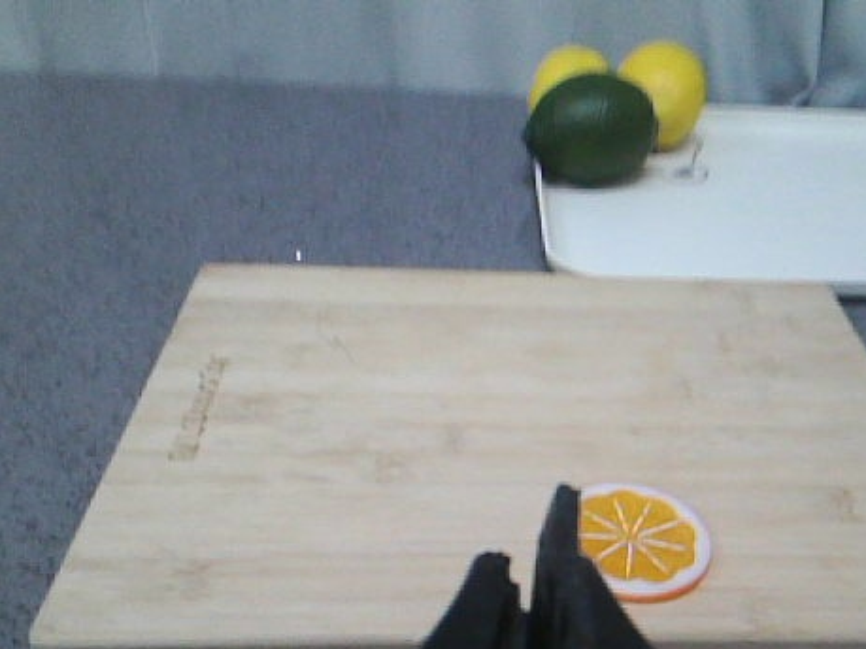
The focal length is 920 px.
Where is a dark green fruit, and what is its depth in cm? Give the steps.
Pixel: (589, 131)
Endpoints: (538, 104), (645, 157)
Span in pixels = √((645 − 538)² + (157 − 104)²) = 119 px
Actual span ≈ 7.7 cm
Depth = focal length × actual span ÷ span in pixels = 920 × 7.7 ÷ 119 = 59.5 cm
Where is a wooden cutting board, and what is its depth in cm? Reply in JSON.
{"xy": [342, 432], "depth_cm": 37.6}
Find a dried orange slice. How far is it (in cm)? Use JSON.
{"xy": [644, 538], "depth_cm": 33.2}
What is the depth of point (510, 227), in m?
0.577
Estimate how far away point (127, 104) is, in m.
0.694
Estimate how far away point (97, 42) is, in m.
0.719
